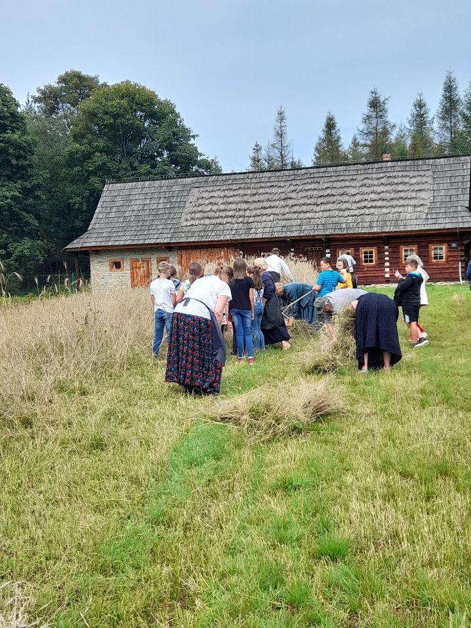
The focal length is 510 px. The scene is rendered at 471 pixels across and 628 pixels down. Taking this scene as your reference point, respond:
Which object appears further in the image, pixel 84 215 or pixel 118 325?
pixel 84 215

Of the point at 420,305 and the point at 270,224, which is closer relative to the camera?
the point at 420,305

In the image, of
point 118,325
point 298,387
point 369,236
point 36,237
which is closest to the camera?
point 298,387

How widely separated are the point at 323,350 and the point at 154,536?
4652mm

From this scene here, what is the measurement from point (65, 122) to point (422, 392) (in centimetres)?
4859

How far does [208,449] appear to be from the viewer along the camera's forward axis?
4352mm

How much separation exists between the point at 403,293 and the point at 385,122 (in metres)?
46.4

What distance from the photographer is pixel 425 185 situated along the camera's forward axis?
78.4 ft

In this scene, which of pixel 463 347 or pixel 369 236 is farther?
pixel 369 236

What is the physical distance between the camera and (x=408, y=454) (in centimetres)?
397

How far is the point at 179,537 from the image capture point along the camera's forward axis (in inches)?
121

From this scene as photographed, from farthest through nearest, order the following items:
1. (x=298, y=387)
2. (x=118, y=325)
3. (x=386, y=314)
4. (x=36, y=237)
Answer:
(x=36, y=237)
(x=118, y=325)
(x=386, y=314)
(x=298, y=387)

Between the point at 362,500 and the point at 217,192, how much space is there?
25160 mm

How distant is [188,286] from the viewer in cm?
945

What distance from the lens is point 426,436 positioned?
436 centimetres

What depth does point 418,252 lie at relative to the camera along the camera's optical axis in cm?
2308

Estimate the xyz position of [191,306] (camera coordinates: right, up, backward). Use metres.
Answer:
(-0.53, 0.09, -6.12)

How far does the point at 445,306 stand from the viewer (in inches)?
537

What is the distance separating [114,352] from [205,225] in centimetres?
1893

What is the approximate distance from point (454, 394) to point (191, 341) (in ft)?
9.83

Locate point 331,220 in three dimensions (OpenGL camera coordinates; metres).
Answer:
(4.47, 4.38, -23.86)

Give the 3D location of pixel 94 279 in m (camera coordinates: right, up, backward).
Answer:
(-7.65, 1.90, -27.75)

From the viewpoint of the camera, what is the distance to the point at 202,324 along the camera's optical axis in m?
6.04
